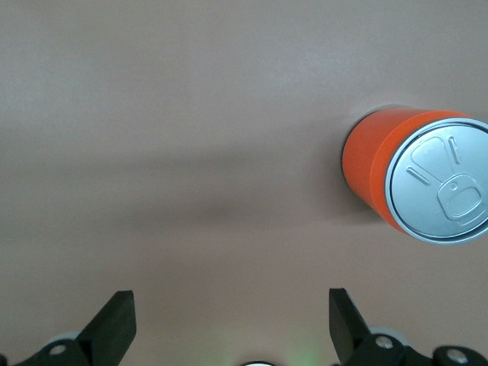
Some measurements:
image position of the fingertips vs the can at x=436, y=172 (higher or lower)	lower
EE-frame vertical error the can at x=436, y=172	up by 0.033 metres
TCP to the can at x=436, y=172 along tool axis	0.251 metres
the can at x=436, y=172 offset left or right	right by 0.242 metres
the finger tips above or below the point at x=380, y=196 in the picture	below
